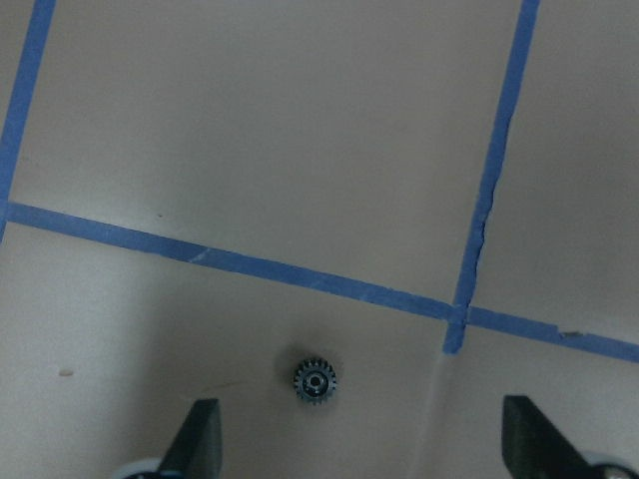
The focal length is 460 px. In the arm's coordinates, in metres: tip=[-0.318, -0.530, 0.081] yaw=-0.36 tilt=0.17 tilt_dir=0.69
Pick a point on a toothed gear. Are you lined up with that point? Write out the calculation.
Toothed gear: pixel (316, 379)
Going straight down, the gripper lands at: (334, 356)
Gap right in the image ~ -0.010 m
Gap up in the image ~ -0.010 m
Image right, in the arm's axes = (cos(yaw), sin(yaw)) = (cos(-0.36), sin(-0.36)) = (0.936, -0.352)
Image up, in the arm's axes = (-sin(yaw), cos(yaw)) = (0.352, 0.936)
Move = gap right * image right + gap up * image up = -0.010 * (0.936, -0.352) + (-0.010) * (0.352, 0.936) = (-0.013, -0.006) m
Target = tip + move = (-0.318, -0.530) + (-0.013, -0.006) = (-0.331, -0.536) m
Distance to move = sqrt((-0.013)**2 + (-0.006)**2) = 0.014 m
Lined up (within 0.02 m)? 0.014 < 0.02, so yes
